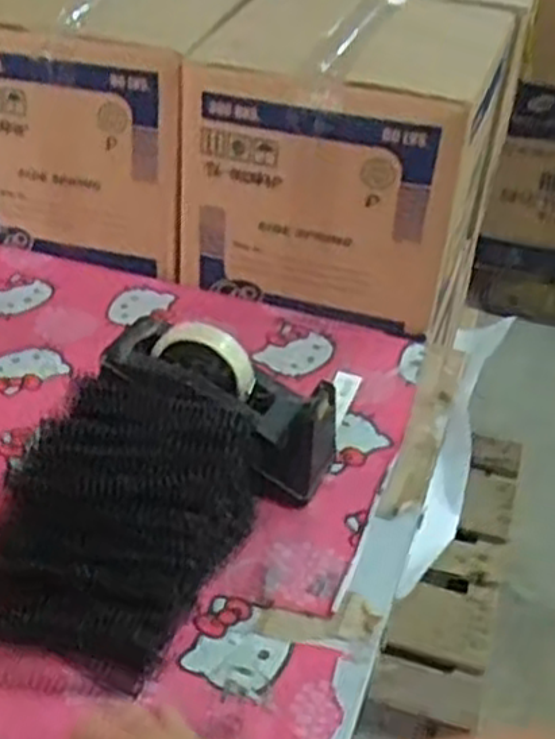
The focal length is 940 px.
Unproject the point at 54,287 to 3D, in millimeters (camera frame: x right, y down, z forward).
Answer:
(-244, -89, 1005)

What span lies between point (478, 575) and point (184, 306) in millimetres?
804

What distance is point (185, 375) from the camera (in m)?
0.769

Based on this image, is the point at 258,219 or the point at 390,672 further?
the point at 390,672

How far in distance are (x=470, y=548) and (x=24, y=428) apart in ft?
3.131

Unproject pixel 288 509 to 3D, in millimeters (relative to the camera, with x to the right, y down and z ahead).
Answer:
(8, 116, 780)

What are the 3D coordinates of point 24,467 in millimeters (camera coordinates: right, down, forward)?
(-191, 74, 692)

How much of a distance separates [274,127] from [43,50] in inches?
9.68

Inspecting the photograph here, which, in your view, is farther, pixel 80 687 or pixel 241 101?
pixel 241 101

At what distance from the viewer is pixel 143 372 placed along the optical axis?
0.780 m

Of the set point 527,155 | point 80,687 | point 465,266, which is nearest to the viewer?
point 80,687

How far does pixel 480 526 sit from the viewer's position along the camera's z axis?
1618 millimetres

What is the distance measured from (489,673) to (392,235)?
801 millimetres

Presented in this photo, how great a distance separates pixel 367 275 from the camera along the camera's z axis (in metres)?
0.972

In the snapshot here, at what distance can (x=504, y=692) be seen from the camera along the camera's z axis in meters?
1.417

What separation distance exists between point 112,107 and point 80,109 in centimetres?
3.8

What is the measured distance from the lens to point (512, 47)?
43.90 inches

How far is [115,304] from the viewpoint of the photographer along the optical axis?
1.009 metres

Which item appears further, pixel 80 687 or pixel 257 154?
pixel 257 154

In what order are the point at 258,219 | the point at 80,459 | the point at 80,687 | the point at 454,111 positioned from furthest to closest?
the point at 258,219 → the point at 454,111 → the point at 80,459 → the point at 80,687

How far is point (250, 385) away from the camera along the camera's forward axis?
2.543ft

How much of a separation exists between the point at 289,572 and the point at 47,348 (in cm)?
35.6

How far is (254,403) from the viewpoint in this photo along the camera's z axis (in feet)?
2.535
